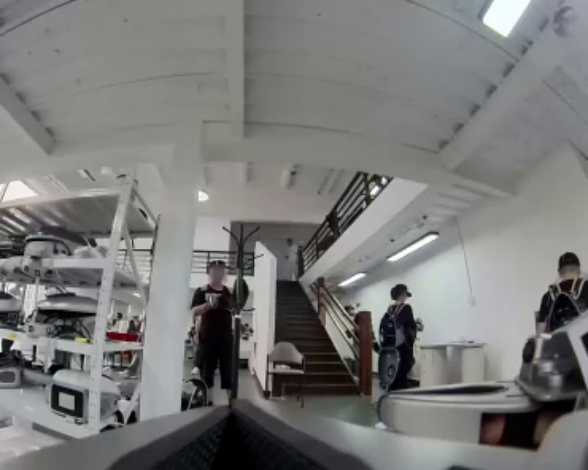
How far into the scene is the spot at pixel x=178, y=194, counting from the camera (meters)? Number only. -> 1.49
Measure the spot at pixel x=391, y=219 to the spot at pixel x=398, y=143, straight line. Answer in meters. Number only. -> 1.32
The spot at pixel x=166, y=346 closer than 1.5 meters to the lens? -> Yep
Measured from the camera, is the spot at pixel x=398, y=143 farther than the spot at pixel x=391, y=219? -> Nope
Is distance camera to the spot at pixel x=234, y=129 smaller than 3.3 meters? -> Yep
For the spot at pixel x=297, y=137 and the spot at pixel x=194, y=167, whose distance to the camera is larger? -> spot at pixel x=297, y=137
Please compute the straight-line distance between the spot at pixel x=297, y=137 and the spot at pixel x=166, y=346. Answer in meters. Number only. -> 1.79
